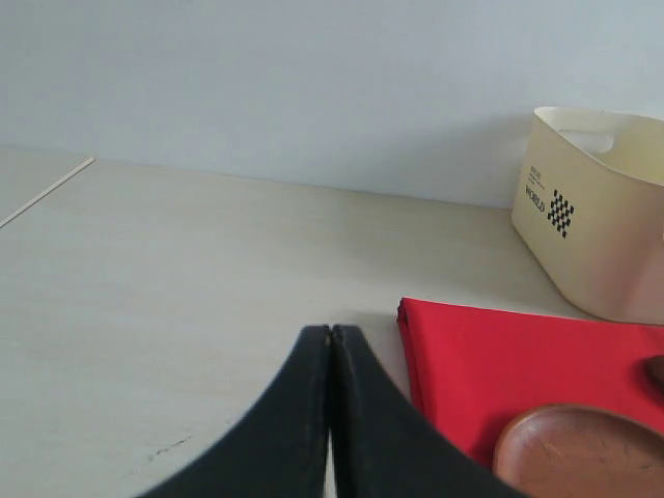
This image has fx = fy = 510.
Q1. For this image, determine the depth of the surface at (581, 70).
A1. 0.570m

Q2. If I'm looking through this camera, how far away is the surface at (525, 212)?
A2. 0.582m

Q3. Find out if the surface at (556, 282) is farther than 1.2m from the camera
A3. no

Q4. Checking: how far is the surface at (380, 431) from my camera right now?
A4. 0.074m

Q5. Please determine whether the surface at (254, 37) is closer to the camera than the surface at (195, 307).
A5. no

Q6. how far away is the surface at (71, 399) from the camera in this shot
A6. 0.320m

